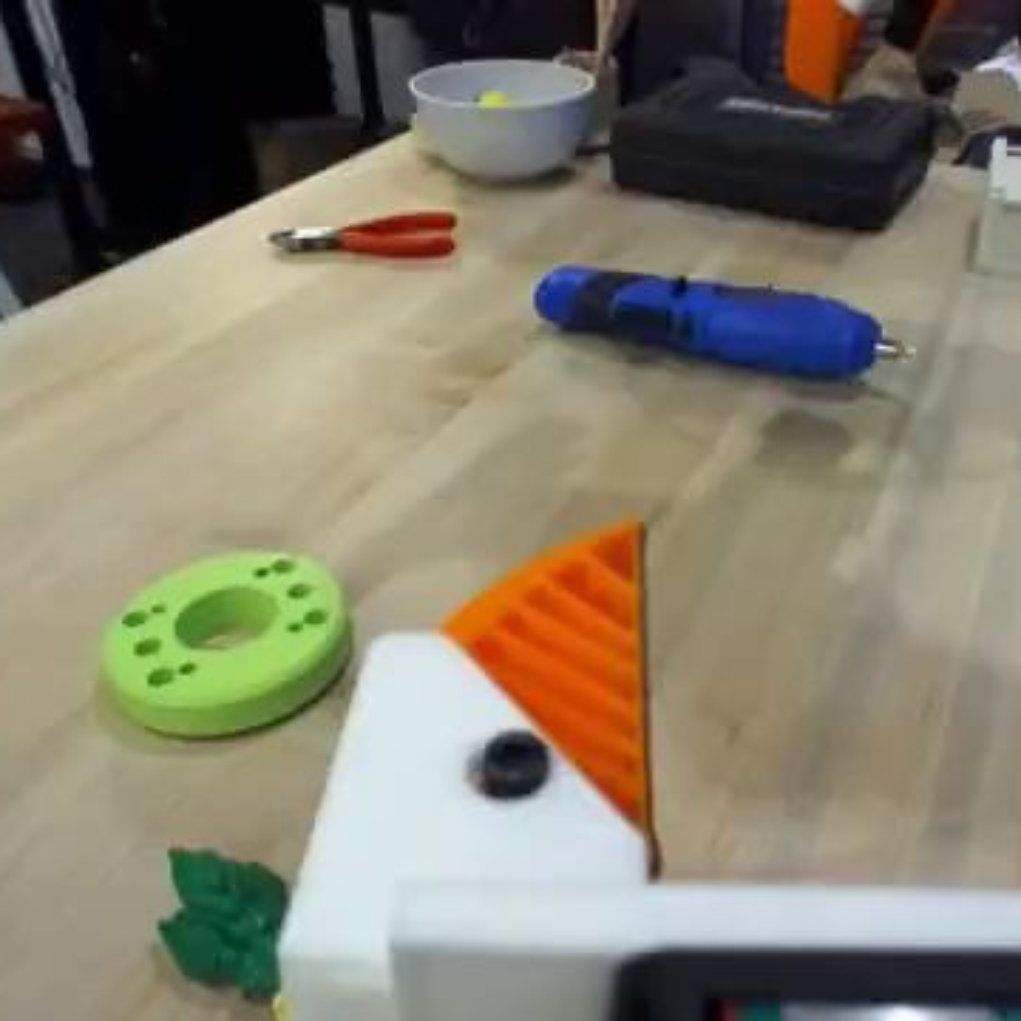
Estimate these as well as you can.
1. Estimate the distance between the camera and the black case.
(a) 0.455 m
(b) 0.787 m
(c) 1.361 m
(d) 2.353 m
(b)
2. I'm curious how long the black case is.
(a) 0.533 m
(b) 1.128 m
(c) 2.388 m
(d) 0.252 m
(d)
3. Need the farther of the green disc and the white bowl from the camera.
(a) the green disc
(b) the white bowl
(b)
